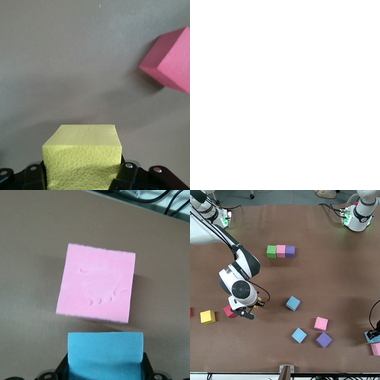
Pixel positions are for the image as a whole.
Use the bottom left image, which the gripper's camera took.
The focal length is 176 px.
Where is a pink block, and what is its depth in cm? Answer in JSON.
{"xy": [97, 284], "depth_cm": 15.3}
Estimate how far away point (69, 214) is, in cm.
22.2
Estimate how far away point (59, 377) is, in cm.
12.1
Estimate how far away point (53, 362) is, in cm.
19.3
